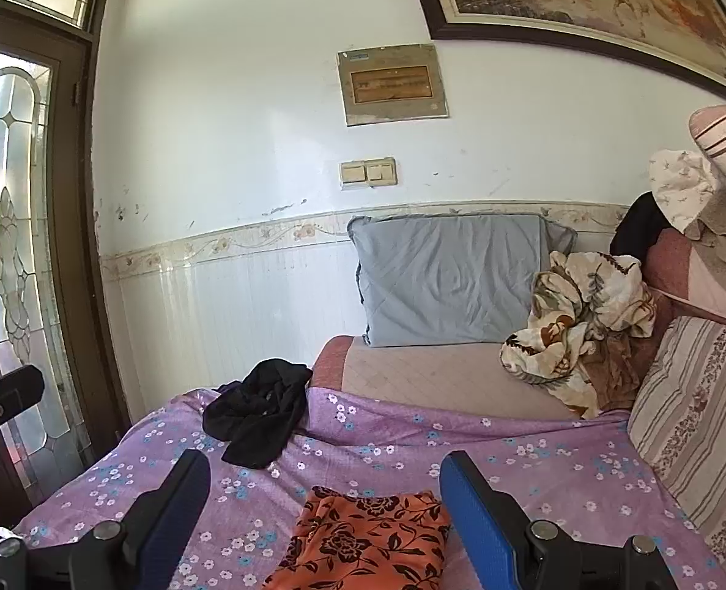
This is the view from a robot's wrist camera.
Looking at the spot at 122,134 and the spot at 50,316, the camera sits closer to the spot at 50,316.
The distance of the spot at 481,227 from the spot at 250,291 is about 29.7in.
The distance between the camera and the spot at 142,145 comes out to 46.8in.
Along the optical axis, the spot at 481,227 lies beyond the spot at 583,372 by 7.7in.
